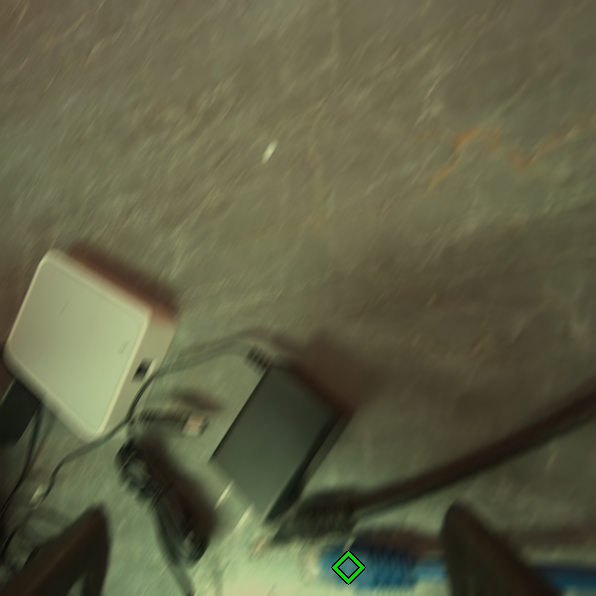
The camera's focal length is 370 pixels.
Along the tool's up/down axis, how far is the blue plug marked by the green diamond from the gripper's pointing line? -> 2 in down
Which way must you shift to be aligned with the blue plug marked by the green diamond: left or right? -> right
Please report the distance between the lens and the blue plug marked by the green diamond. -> 5 in
